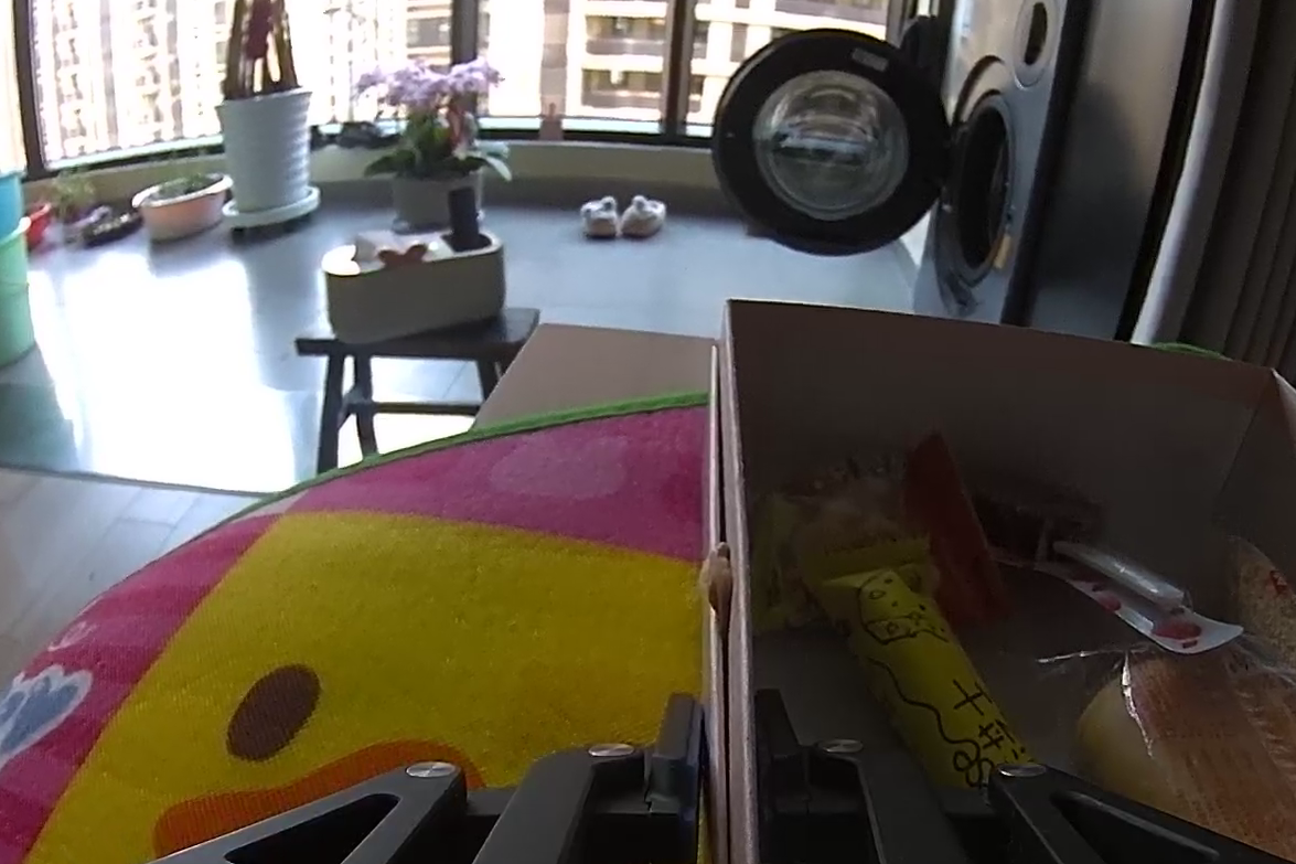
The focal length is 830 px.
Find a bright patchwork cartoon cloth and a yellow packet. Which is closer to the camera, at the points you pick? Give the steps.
Bright patchwork cartoon cloth: at (484, 603), depth ≈ 21.1 cm
Yellow packet: at (925, 682), depth ≈ 17.7 cm
Comparison: 17.7 < 21.1
Closer: yellow packet
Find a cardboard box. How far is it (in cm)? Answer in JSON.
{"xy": [1184, 448], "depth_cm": 24.2}
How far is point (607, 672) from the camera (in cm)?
19.6
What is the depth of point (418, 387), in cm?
117.6
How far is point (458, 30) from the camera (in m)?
2.157
